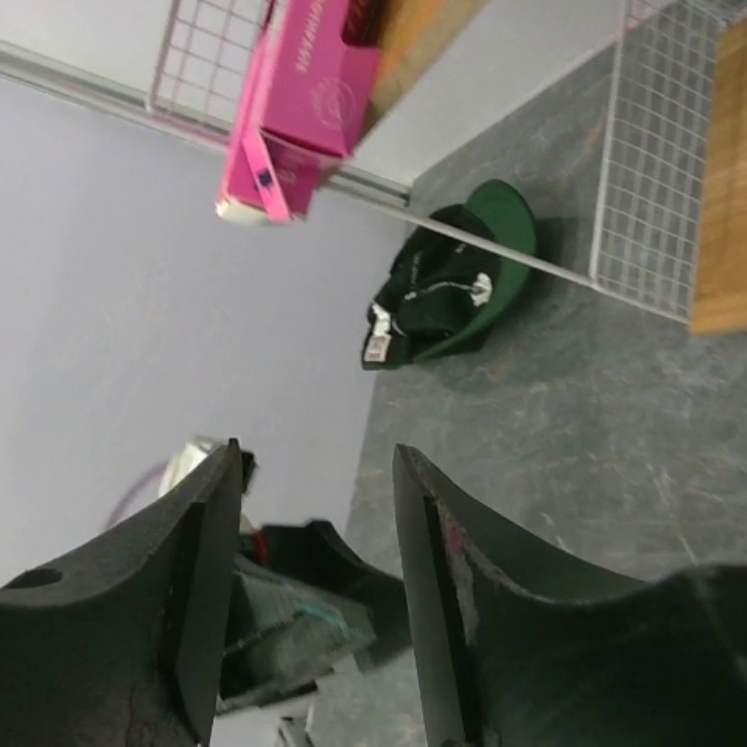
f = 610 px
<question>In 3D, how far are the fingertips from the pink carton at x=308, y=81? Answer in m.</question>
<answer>Approx. 0.111 meters.</answer>
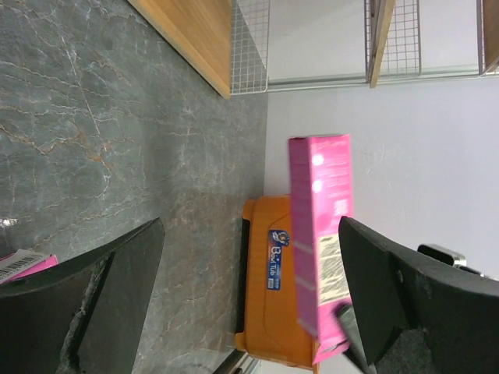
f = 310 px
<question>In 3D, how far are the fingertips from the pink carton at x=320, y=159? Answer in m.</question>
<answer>Approx. 0.093 meters.</answer>
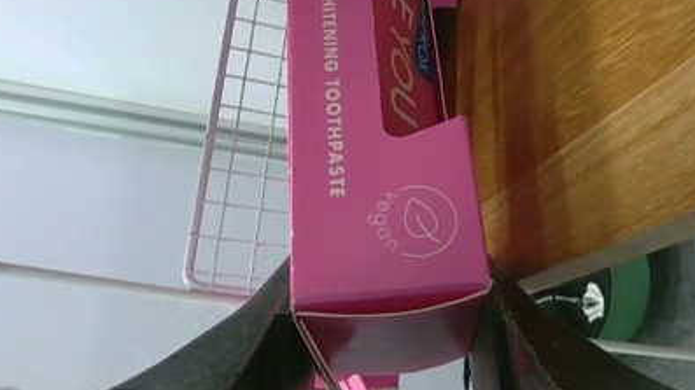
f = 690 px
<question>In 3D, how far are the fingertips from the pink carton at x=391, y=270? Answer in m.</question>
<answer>Approx. 0.037 meters.</answer>
